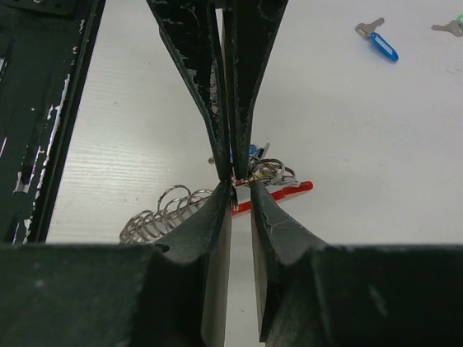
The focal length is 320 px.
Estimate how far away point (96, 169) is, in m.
0.295
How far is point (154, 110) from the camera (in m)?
0.325
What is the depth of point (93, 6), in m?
0.352
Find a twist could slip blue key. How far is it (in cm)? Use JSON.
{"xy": [376, 38], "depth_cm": 40.2}
